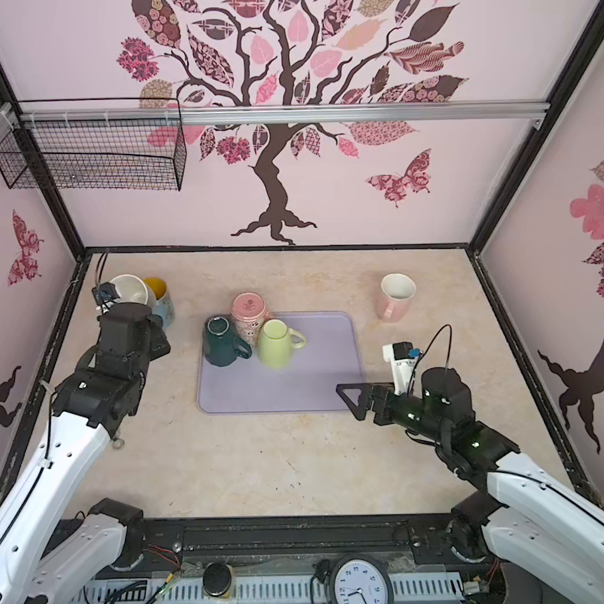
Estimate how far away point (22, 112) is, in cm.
93.3
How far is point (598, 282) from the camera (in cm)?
83.5
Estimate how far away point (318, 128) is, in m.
1.007
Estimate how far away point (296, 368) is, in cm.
99.0
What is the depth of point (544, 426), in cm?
90.6
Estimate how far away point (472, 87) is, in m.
0.925
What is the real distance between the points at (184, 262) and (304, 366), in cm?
47.9
